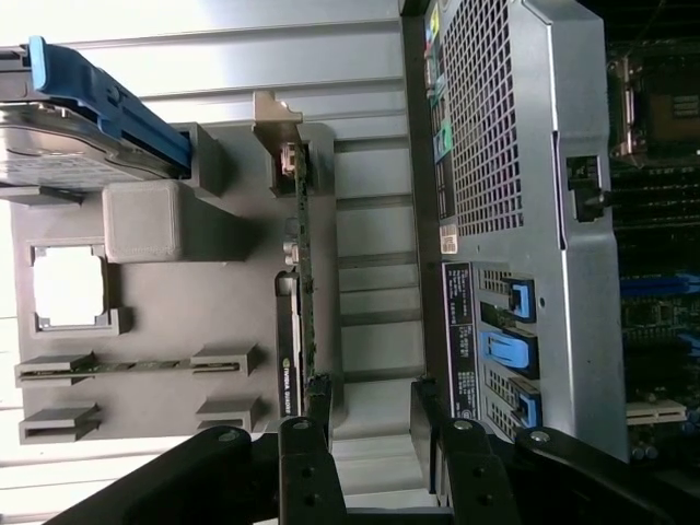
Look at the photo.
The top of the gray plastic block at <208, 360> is 1.7 inches above the table.
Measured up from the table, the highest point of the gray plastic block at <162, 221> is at 6.1 inches.
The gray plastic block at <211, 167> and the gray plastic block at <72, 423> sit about 7.2 inches from each other.
